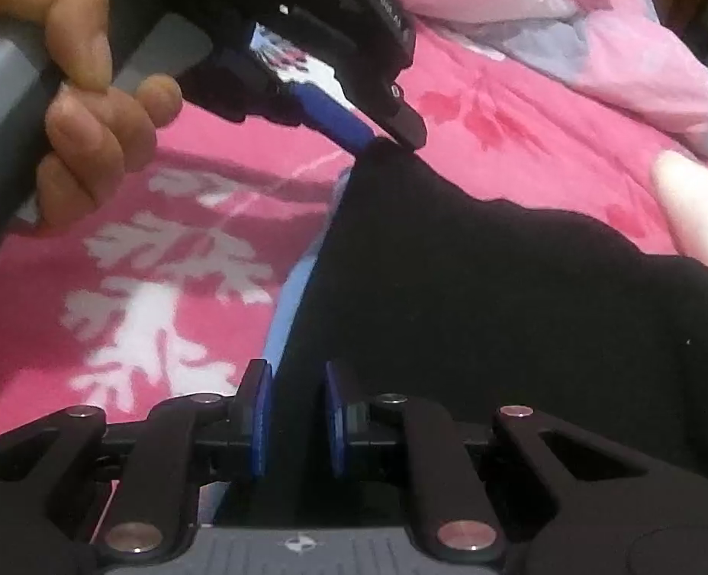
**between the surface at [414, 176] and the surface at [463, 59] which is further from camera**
The surface at [463, 59].

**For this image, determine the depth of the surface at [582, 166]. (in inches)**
Its depth is about 18.0 inches.

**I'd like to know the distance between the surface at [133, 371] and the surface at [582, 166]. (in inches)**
Around 16.2 inches.

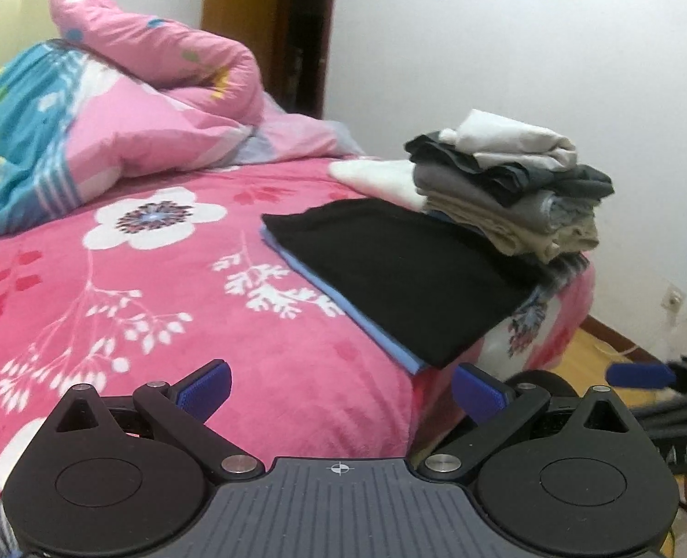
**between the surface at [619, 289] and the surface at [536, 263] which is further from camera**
The surface at [619, 289].

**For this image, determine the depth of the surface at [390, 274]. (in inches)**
Its depth is about 13.9 inches.

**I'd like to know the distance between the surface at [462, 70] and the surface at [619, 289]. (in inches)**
Around 45.8 inches.

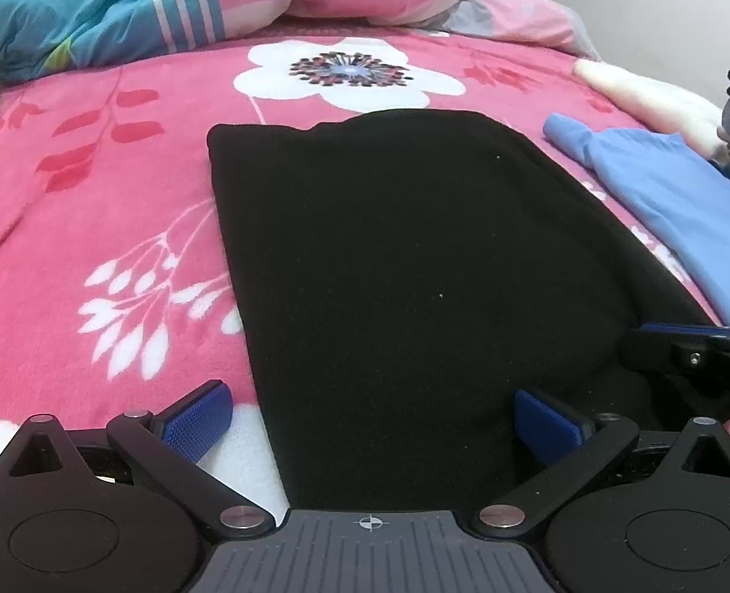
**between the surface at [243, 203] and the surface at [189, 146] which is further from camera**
The surface at [189, 146].

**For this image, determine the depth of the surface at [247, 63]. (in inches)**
Its depth is about 16.8 inches.

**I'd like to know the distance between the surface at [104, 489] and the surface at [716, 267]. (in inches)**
Around 12.7 inches.

